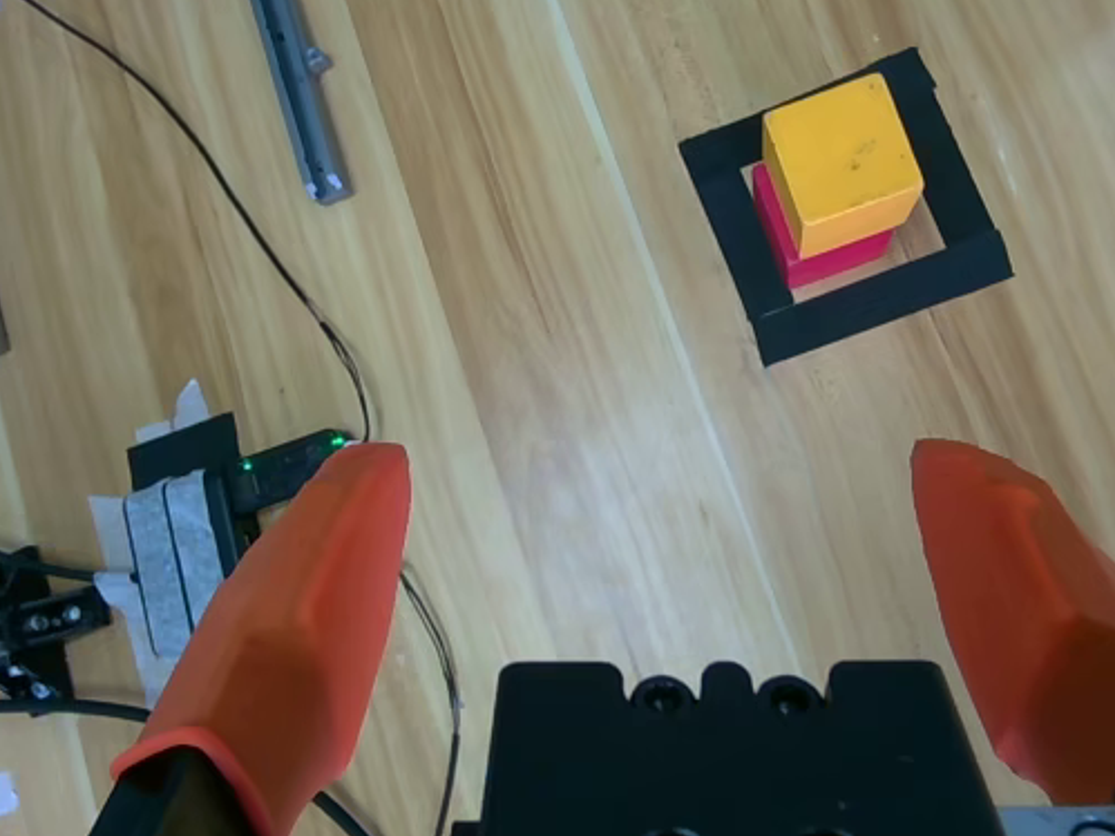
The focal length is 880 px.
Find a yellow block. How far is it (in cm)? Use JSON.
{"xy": [839, 157], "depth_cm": 27.4}
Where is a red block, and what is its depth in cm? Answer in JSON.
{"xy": [798, 271], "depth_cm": 33.2}
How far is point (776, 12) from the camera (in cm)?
36.4
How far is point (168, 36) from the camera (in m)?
0.416
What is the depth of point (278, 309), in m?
0.393
